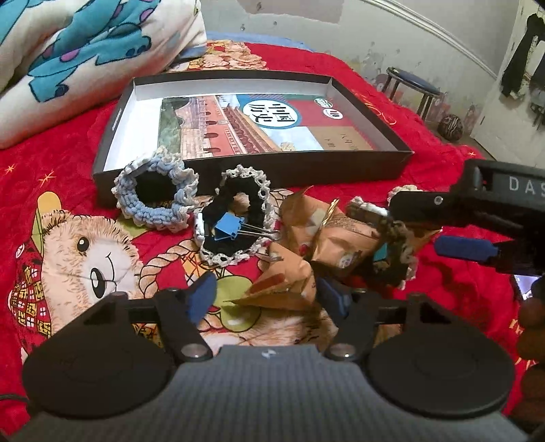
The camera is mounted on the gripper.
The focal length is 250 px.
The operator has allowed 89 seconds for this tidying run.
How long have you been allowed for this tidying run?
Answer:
89 seconds
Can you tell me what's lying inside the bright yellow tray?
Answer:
The tray is black and white, not yellow; a flat printed item is in it.
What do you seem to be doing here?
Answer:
I seem to be picking up one of the soft items in front of the tray.
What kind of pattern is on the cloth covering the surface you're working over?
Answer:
Cartoon characters
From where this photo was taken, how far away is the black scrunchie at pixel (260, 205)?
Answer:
Approximately 191 mm
